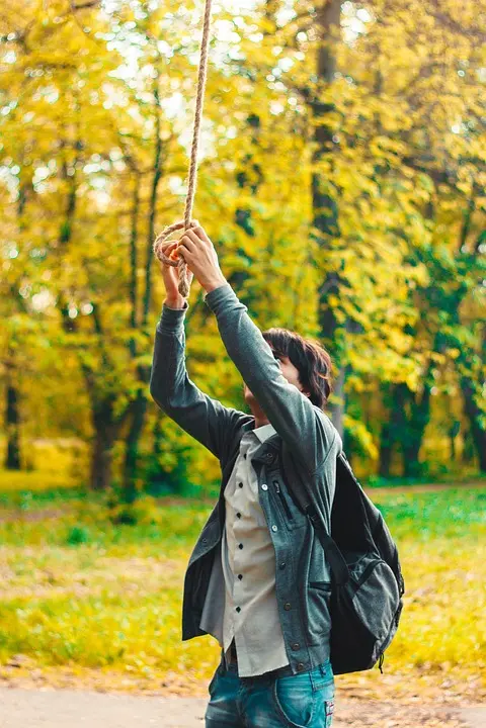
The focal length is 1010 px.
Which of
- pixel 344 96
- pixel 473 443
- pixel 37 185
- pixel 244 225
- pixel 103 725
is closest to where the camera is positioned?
pixel 103 725

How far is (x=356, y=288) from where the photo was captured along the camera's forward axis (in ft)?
39.5

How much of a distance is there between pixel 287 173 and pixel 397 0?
8.84 ft

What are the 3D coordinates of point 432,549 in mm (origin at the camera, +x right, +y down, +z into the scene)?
(2296, 2247, 12164)

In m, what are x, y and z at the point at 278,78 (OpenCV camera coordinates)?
(0.45, -3.60, 12.64)

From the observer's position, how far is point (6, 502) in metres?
20.5

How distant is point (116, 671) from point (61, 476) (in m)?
22.3

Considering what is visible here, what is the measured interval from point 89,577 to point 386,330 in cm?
483

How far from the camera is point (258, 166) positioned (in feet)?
46.8

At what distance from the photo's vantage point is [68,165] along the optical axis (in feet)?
55.6

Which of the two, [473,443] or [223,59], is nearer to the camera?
[223,59]

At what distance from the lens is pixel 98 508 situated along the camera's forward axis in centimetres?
1772

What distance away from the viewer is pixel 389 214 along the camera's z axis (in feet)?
40.3

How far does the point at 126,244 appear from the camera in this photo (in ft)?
49.5

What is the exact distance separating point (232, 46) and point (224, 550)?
9952 millimetres

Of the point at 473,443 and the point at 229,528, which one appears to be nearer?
the point at 229,528

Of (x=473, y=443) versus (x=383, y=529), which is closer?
(x=383, y=529)

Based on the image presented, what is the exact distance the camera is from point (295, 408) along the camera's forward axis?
2777 millimetres

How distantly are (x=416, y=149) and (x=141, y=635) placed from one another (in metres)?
8.29

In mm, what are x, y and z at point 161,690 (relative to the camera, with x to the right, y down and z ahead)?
(-526, 2108, 6492)

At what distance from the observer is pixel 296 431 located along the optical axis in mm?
2783

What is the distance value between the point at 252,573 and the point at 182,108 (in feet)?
36.2

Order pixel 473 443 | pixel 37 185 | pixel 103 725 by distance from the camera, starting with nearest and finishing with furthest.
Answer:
pixel 103 725
pixel 37 185
pixel 473 443
